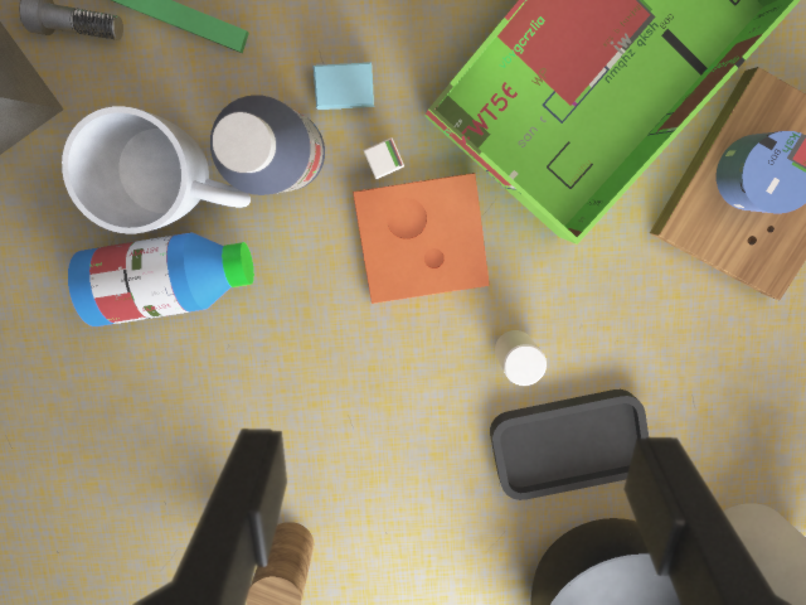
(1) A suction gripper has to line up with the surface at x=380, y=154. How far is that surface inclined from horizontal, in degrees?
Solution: 0°
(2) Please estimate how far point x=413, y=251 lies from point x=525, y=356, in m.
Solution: 0.110 m
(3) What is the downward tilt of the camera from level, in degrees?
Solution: 78°
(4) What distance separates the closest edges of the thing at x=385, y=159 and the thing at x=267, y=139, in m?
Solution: 0.031 m
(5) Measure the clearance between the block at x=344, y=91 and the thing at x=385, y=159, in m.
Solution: 0.027 m
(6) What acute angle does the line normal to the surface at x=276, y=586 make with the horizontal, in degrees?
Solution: 90°
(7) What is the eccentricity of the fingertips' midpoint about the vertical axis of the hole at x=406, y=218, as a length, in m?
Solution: 0.024 m
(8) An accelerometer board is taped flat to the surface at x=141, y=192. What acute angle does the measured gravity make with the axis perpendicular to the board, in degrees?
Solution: 0°
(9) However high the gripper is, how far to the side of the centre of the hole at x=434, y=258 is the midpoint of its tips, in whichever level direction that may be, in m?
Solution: 0.016 m
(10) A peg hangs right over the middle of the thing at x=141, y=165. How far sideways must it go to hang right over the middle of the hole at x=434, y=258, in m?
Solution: 0.204 m
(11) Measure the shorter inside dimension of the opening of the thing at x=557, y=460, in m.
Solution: 0.057 m
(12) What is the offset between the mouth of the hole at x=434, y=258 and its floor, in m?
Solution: 0.003 m
